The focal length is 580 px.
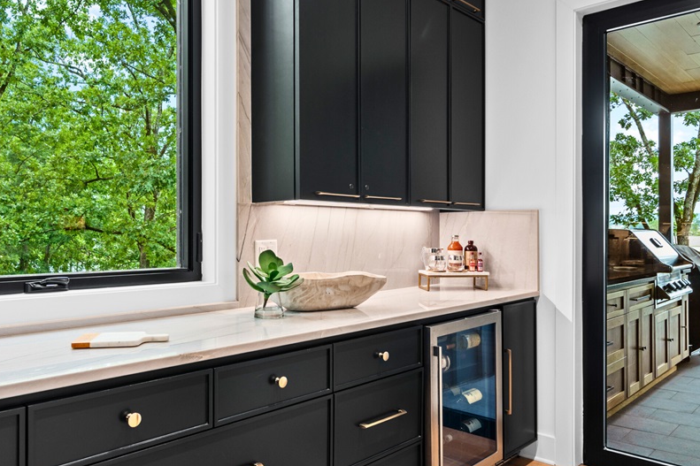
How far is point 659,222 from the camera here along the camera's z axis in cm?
281

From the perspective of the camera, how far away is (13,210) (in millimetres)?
1854

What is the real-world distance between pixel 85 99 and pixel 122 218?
17.5 inches

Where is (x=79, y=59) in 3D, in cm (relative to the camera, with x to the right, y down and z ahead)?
(-95, -61, 201)

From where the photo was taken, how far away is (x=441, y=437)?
2.28 meters

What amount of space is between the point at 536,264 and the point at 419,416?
3.88 ft

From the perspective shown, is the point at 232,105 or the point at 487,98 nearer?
the point at 232,105

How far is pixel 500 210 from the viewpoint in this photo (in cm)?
322

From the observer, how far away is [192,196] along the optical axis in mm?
2326

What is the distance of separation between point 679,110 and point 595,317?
1060 mm

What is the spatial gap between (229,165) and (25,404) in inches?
51.8

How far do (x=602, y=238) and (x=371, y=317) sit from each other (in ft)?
4.90

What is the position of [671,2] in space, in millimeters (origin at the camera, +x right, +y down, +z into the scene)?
(1485, -1070, 2721)

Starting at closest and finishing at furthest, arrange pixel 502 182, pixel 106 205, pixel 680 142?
pixel 106 205 → pixel 680 142 → pixel 502 182

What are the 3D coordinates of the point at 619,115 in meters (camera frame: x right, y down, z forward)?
(1.34, -0.59, 2.93)

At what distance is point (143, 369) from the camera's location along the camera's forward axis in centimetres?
138

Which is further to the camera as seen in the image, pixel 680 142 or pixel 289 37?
pixel 680 142

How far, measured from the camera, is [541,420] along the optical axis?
10.0 ft

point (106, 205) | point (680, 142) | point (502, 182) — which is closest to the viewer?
point (106, 205)

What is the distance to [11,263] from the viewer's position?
6.04 ft

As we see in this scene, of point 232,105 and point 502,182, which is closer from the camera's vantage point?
point 232,105

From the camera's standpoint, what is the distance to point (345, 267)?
9.46ft

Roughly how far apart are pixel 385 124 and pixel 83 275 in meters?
1.40
